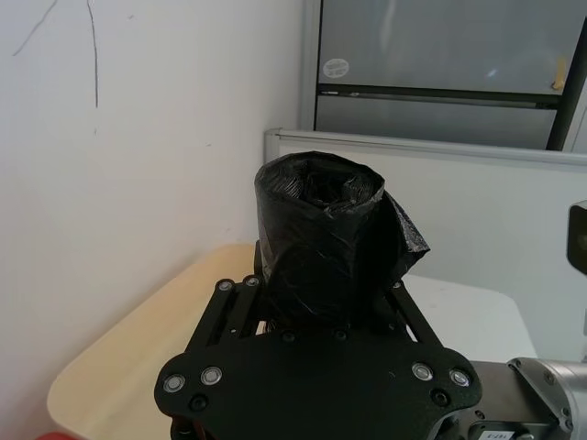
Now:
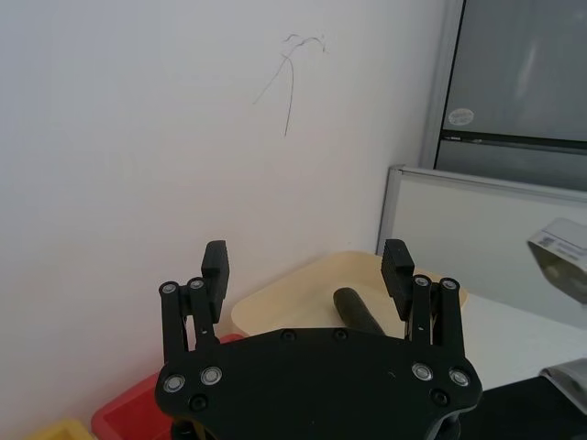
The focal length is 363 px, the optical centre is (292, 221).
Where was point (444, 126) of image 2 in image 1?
[320, 80]
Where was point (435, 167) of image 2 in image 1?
[315, 126]
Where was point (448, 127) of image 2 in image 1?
[323, 81]
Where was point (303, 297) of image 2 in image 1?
[175, 316]
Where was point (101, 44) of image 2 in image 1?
out of view
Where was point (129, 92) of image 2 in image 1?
out of view
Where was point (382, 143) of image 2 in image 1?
[252, 104]
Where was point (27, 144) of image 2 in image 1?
out of view
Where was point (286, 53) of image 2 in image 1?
out of view
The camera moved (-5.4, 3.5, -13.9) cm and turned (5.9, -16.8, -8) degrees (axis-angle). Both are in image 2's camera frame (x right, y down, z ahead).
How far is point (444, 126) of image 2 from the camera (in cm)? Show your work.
Match in image 1: (320, 80)
Lens distortion: small
Without the rotation = (320, 80) rotated by (-5.9, 16.8, 8) degrees = (448, 126)
Shift in x = 448 − 444 = 4 px, too small to triangulate
Depth by eye ≈ 108.9 cm
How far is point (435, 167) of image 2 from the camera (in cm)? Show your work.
Match in image 1: (315, 126)
Lens distortion: small
Without the rotation = (315, 126) rotated by (-5.9, 16.8, 8) degrees = (437, 172)
Shift in y = 172 − 167 = 5 px, too small to triangulate
Depth by eye ≈ 113.2 cm
